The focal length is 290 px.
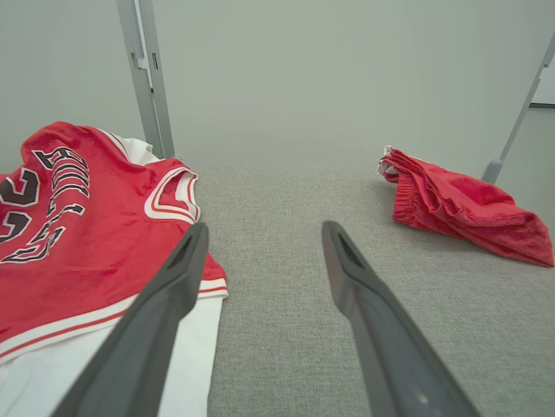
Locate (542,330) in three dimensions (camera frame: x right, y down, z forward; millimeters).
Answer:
(211, 97, 235)

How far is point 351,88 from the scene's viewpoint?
74.9cm

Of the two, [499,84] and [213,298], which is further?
[499,84]

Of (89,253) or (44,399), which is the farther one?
(89,253)

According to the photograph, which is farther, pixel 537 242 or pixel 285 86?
pixel 285 86

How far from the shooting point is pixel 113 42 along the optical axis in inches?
25.26

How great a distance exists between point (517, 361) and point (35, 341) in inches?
13.22

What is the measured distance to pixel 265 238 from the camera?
292 mm

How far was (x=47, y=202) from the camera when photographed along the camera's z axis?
0.929ft

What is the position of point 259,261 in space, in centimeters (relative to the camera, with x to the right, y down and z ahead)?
(-1.7, 5.0, 26.5)

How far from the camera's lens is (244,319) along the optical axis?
216 millimetres

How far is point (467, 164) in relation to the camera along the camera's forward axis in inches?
35.23

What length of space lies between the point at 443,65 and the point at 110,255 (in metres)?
0.850

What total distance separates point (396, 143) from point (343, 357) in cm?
75.3

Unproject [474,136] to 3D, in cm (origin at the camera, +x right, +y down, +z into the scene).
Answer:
(55.9, -20.5, 84.6)

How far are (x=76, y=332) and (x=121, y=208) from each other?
144mm

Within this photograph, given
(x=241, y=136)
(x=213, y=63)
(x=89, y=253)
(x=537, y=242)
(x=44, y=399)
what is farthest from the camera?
(x=241, y=136)

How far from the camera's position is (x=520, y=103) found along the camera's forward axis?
804mm

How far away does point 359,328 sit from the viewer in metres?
0.076

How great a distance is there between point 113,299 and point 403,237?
0.282m

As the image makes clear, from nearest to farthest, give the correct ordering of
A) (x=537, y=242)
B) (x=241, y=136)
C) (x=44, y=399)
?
(x=44, y=399)
(x=537, y=242)
(x=241, y=136)

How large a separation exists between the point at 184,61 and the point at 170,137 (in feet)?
0.663

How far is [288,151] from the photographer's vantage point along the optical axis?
32.50 inches
